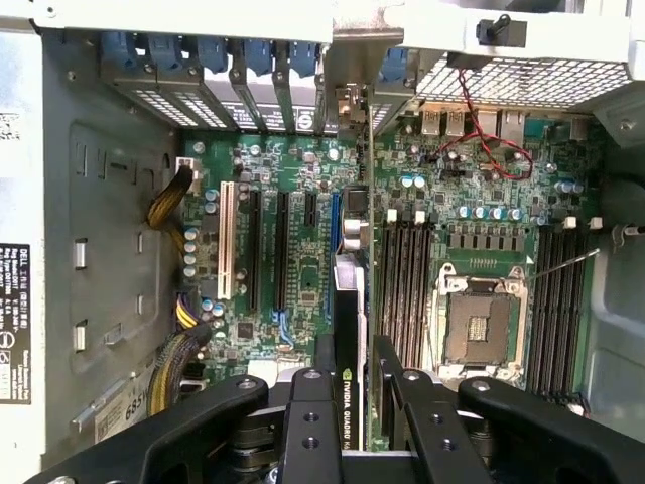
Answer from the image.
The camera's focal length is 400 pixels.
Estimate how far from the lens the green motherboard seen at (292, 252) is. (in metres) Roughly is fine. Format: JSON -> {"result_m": 0.30}
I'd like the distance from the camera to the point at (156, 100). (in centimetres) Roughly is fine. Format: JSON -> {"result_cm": 22}
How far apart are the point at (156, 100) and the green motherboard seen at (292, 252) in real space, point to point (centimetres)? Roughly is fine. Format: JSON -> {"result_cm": 14}
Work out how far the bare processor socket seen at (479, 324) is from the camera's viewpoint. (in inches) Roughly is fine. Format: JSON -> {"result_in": 12}
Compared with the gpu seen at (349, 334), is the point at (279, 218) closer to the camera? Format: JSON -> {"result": false}
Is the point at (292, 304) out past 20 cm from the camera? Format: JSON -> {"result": true}
